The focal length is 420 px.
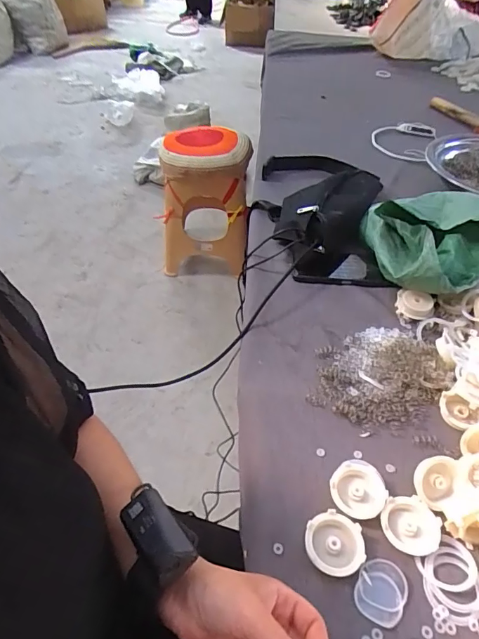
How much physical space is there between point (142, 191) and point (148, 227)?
1.221ft

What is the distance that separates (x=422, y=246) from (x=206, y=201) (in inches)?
54.73

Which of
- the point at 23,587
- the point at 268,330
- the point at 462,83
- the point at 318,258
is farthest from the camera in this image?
the point at 462,83

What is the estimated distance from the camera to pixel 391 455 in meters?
0.477

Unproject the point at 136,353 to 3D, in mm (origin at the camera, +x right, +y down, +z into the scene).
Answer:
(-377, 125, 1536)

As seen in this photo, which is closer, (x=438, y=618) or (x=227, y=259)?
(x=438, y=618)

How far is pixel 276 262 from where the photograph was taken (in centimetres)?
72.6

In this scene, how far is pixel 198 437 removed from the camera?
125.5cm

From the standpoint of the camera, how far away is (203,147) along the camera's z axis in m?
1.471

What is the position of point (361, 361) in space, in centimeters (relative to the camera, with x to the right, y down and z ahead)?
(16.4, 5.7, 56.5)

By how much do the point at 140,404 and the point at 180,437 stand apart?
0.620 ft

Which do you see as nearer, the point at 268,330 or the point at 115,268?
the point at 268,330

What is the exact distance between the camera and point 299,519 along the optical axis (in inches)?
16.38

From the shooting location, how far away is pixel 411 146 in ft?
3.711

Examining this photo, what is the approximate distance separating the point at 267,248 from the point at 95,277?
3.830 ft

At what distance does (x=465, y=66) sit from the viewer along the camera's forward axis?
1.593 metres

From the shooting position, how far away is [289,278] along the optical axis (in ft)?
2.277

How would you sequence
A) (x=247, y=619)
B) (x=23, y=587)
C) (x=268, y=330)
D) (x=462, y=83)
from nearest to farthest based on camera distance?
(x=247, y=619)
(x=23, y=587)
(x=268, y=330)
(x=462, y=83)

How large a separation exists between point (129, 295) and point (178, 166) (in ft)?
1.723

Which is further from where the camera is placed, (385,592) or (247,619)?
(385,592)

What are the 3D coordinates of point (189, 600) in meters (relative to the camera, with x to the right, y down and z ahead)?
(-0.036, 0.202, 0.302)

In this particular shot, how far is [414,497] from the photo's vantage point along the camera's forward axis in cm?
42.7

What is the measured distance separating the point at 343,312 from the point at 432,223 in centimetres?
20.4
